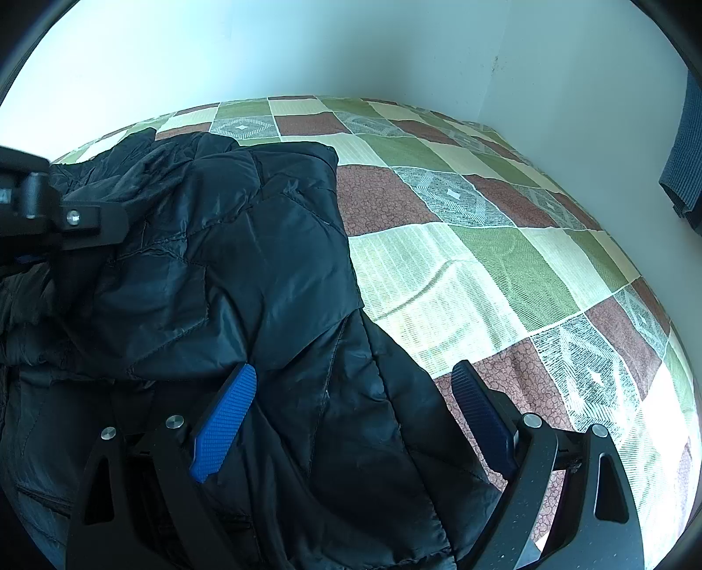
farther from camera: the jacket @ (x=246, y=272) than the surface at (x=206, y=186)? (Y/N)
N.
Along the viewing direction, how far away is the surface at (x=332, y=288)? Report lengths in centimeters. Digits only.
12.5
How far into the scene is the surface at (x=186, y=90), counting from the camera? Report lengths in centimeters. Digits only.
38.9
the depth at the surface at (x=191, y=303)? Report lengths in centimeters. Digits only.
10.5
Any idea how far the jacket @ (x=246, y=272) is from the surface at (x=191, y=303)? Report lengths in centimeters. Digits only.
3.0
